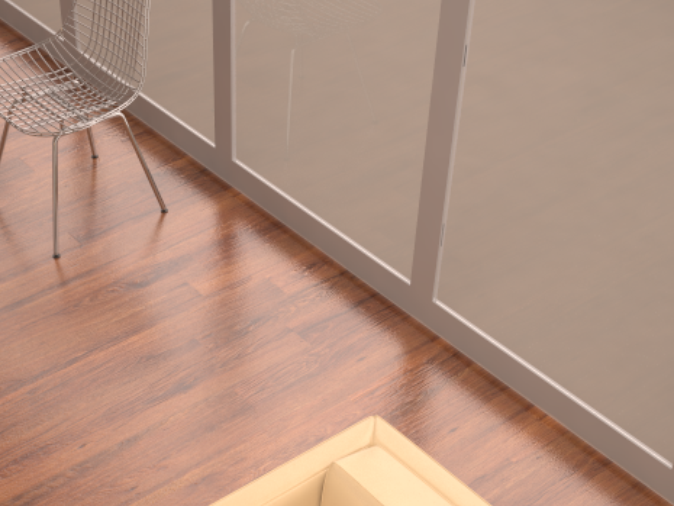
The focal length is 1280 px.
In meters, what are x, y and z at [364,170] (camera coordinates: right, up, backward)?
(0.08, 0.25, -4.03)

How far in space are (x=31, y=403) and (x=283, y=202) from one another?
46.9 inches

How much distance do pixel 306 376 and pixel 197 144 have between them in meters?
1.24

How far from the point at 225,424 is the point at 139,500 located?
382mm

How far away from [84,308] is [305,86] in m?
0.99

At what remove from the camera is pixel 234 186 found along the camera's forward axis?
15.3 feet

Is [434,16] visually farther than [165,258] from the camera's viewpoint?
No

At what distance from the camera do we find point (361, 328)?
4.06m

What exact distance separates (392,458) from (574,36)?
127cm

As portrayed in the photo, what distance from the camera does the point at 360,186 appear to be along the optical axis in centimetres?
407

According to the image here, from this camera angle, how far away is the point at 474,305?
3.84m

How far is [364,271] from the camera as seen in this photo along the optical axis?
421 centimetres

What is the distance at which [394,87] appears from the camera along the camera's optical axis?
3779 millimetres

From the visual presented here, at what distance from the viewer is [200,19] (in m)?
4.44

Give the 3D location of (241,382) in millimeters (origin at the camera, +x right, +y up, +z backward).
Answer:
(-288, -387, -3824)

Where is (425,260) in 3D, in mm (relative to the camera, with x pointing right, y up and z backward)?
(267, -25, -3938)

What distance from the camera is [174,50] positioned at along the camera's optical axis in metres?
4.64

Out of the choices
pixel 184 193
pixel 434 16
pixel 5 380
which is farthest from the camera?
pixel 184 193

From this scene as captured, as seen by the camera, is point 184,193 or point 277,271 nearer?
point 277,271

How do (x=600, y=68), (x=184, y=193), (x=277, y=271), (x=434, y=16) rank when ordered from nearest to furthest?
(x=600, y=68)
(x=434, y=16)
(x=277, y=271)
(x=184, y=193)

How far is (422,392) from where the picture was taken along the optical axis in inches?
151

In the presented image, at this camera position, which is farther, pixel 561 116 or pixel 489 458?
pixel 489 458

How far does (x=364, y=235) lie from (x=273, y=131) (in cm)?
50
